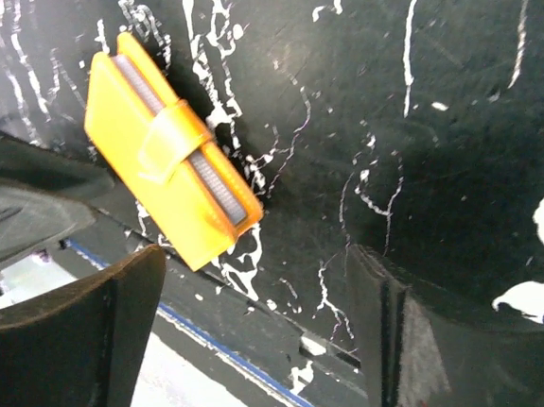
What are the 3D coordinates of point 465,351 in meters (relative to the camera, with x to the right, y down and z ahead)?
(0.033, 0.026, 0.063)

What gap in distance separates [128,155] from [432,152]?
141 mm

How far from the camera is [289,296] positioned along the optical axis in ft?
0.651

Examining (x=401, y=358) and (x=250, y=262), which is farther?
(x=250, y=262)

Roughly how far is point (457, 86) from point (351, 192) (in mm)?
54

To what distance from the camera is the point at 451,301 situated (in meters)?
0.085

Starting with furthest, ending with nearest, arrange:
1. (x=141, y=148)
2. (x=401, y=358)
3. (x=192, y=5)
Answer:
(x=141, y=148), (x=192, y=5), (x=401, y=358)

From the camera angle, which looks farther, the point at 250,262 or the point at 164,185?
the point at 250,262

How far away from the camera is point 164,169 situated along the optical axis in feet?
0.549

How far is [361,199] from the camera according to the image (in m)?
0.144

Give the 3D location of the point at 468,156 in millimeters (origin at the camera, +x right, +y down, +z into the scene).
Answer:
(61, -15, 114)

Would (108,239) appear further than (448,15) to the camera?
Yes

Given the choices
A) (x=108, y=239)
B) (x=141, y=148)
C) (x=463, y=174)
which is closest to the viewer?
(x=463, y=174)

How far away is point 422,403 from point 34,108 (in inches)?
12.22

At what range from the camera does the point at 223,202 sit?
16.5 centimetres

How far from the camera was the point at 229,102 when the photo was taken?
0.162m

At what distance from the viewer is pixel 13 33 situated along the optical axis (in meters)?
0.244

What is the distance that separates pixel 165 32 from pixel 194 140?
0.052 metres

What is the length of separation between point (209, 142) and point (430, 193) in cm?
9.2

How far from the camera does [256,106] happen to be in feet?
0.504

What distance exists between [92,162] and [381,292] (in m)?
0.229

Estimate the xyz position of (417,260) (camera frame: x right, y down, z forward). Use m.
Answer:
(0.056, 0.022, 0.142)

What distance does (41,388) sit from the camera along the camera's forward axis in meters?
0.068
